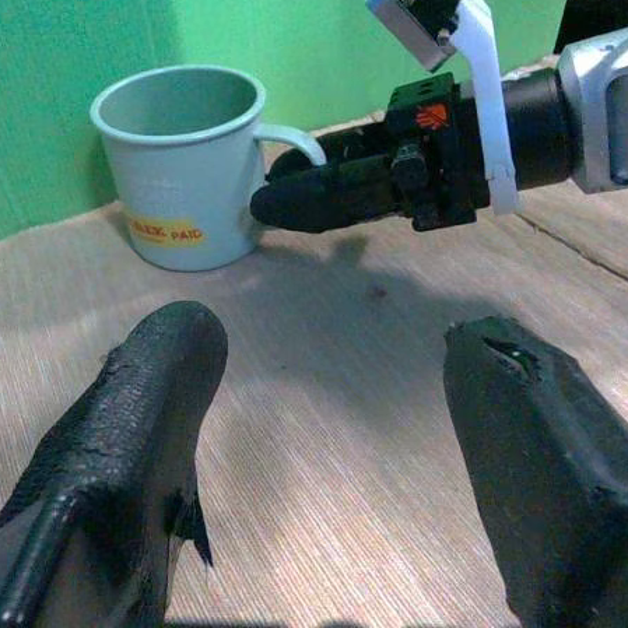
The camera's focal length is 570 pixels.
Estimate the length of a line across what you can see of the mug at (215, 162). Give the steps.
Actual span ≈ 11.0 cm
Endpoints: (183, 65), (246, 254)
Apparent span = √((246 - 183)² + (254 - 65)²) = 199 px
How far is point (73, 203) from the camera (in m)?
0.352
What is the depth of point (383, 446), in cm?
22.4
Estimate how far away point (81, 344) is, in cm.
27.5
